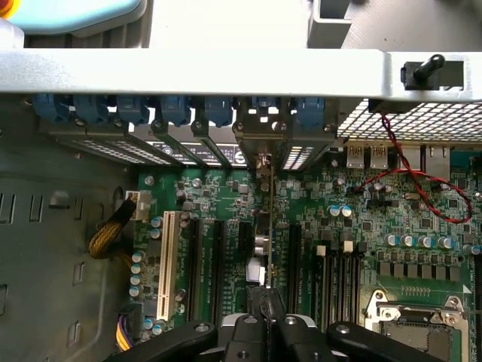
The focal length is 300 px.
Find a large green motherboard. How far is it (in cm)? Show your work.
Position in the image: (345, 249)
Edges: (143, 258), (475, 265)
Size in the image = √((475 - 143)² + (265 - 258)²) = 332 px
Physical size ≈ 26.6 cm
Depth = focal length × physical size / size in the image = 300 × 26.6 / 332 = 24.0 cm
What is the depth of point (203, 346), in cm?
9.5
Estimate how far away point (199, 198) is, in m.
0.252
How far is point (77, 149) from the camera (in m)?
0.185
